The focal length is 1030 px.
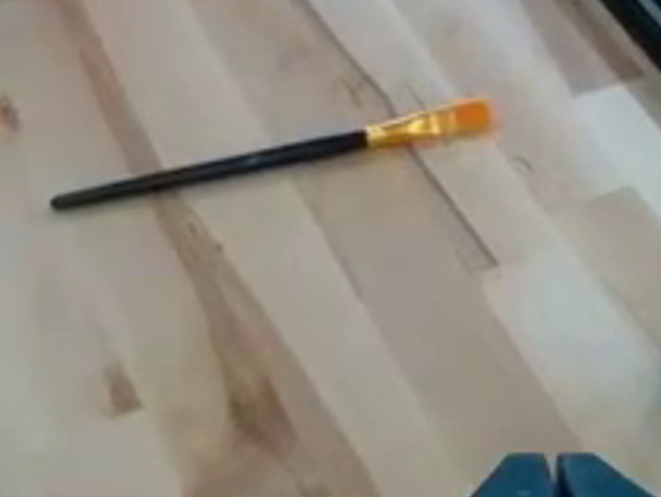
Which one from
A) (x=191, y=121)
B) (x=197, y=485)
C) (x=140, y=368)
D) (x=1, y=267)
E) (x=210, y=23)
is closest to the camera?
(x=197, y=485)

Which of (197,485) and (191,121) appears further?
(191,121)

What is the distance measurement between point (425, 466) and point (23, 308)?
0.515 ft

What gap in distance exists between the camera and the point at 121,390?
37.0 cm

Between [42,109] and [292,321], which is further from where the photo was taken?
[42,109]

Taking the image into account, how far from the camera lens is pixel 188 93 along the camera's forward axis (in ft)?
1.50

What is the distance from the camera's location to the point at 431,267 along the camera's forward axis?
1.324 ft

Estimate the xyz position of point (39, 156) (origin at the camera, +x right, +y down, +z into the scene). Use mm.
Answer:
(-114, -36, 436)

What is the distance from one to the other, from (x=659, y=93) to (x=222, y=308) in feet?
0.73

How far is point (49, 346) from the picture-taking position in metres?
0.38

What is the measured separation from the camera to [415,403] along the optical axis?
36.6 cm

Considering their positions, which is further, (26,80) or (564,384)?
(26,80)

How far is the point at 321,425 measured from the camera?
14.21 inches

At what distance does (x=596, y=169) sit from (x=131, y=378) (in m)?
0.21

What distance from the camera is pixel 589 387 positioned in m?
0.37

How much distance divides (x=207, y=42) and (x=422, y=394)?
0.20 meters

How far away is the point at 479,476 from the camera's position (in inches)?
13.71

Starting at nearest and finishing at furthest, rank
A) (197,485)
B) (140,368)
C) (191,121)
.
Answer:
(197,485) < (140,368) < (191,121)

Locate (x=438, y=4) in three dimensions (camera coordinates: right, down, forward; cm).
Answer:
(5.2, -11.5, 49.8)

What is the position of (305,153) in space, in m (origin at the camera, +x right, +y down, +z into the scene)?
(-0.009, -0.038, 0.433)

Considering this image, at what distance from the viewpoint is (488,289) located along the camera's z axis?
397 millimetres

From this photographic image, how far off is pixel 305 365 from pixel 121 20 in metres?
0.20

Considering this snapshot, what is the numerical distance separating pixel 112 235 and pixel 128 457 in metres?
0.10
